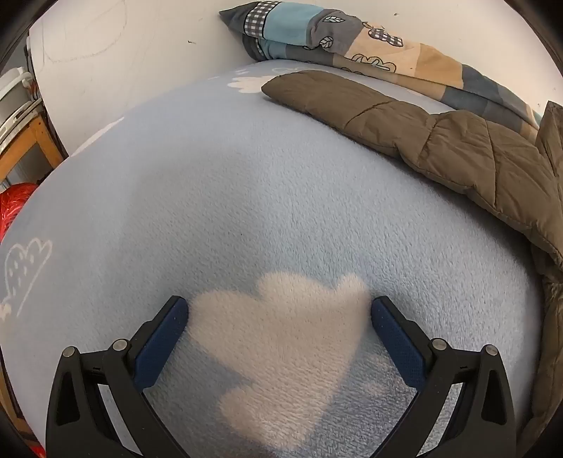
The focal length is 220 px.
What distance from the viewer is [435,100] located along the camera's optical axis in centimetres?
32.9

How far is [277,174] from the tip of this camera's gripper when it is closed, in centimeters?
7.5

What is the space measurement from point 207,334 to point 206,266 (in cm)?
3.3

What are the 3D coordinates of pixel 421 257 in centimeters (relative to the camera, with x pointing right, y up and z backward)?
(7.3, -1.2, -9.5)

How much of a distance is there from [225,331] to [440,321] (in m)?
0.097

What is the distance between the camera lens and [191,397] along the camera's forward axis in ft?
0.205

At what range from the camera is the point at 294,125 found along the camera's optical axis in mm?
186

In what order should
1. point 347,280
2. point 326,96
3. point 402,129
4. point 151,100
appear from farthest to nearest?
point 151,100
point 326,96
point 402,129
point 347,280

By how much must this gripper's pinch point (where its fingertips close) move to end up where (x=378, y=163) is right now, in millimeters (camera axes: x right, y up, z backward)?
(74, 89, -15)

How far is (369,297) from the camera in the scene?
85 millimetres

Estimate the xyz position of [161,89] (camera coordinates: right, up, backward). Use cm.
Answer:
(-28.4, 34.8, -37.2)

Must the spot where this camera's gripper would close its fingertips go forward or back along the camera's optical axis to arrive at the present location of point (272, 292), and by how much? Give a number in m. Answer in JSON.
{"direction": "back", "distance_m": 0.041}

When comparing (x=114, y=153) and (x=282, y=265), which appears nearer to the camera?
(x=282, y=265)

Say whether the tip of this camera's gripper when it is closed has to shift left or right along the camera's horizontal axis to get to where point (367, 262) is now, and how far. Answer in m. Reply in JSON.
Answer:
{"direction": "right", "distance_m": 0.041}

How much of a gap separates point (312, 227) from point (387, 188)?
6.2 centimetres

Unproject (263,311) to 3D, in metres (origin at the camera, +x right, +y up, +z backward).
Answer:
(-0.007, -0.031, -0.085)

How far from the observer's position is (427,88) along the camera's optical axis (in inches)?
12.85

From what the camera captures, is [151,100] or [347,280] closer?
[347,280]

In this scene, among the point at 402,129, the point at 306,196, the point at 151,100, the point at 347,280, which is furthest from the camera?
the point at 151,100

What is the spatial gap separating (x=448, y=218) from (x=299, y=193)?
101mm

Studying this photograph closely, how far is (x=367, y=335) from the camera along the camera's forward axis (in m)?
0.076

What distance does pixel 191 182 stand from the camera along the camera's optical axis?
139 mm

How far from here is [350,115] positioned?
0.168m

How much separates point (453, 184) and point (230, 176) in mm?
158

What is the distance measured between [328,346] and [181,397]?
6.4 centimetres

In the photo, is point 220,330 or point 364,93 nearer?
point 220,330

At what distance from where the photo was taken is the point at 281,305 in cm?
8.6
